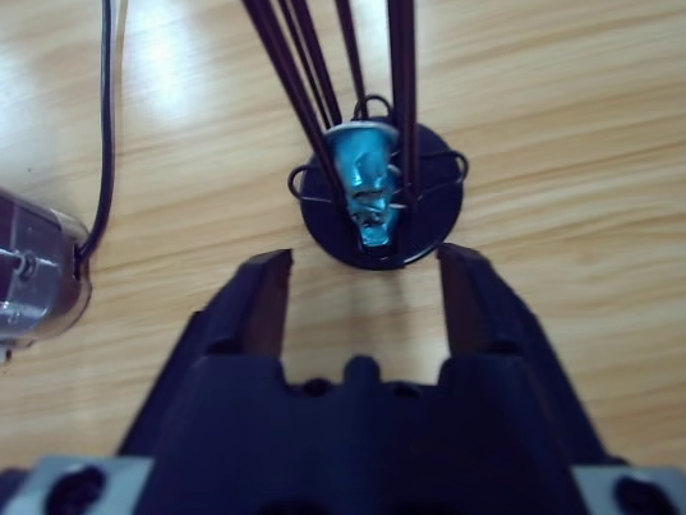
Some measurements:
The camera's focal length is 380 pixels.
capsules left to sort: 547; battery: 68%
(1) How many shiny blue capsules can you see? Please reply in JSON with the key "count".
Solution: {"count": 1}
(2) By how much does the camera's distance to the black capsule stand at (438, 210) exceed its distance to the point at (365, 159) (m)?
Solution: 0.085 meters
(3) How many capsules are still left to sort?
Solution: There are 547 capsules left to sort.
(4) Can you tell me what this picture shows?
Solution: A dark gripper reaches toward a black wire stand with a round base holding a shiny blue capsule on a light wooden surface, with part of a clear-sided object and a dark cord at the left.
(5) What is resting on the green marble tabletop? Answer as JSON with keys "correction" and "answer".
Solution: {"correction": "The surface is not green marble; it looks like light wood.", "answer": "A black stand with a round base is resting on it."}
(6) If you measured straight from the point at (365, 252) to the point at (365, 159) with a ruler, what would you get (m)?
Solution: 0.091 meters
